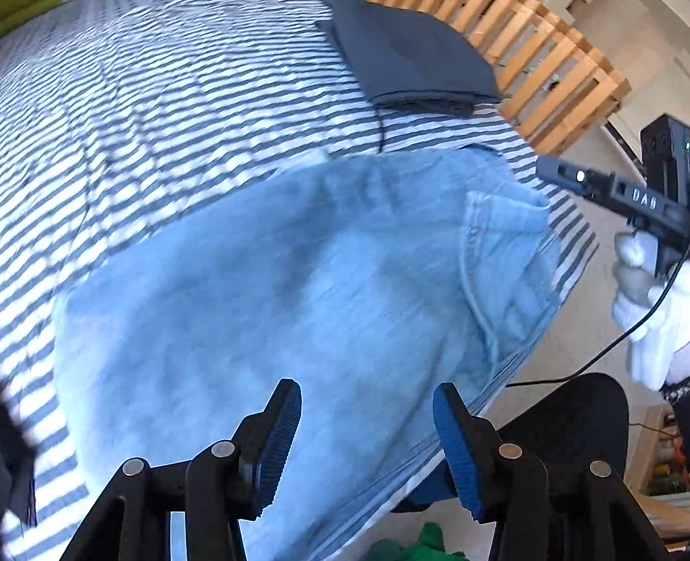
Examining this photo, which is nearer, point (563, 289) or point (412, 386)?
point (412, 386)

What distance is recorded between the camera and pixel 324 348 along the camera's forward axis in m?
0.226

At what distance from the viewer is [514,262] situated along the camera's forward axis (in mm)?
327

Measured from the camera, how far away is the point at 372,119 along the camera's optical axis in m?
0.422

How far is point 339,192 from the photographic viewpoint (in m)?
0.282

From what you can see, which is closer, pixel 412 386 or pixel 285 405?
pixel 285 405

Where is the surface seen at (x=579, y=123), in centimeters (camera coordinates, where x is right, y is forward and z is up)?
(45.1, 45.8, 32.3)

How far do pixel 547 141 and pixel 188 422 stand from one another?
0.735 meters

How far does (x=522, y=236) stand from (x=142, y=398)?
0.405 m

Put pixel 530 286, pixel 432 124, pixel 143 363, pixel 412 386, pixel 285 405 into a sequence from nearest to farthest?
pixel 285 405 < pixel 143 363 < pixel 412 386 < pixel 530 286 < pixel 432 124

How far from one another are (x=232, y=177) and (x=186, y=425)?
9.33 inches

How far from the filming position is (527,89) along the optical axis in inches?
19.43

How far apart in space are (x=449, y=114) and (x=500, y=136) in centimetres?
13.3

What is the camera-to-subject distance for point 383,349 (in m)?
0.236

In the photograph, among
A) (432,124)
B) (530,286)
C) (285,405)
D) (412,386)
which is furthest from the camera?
(432,124)

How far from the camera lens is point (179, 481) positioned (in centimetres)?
6.5

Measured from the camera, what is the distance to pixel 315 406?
0.205 metres

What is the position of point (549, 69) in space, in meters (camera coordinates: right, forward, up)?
(0.382, 0.431, 0.421)

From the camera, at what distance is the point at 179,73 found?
35.1 cm

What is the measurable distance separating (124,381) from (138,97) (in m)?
0.369

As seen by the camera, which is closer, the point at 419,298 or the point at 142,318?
the point at 142,318

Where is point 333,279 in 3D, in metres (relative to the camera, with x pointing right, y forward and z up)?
(-0.009, 0.253, 0.000)

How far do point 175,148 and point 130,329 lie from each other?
22.1 centimetres
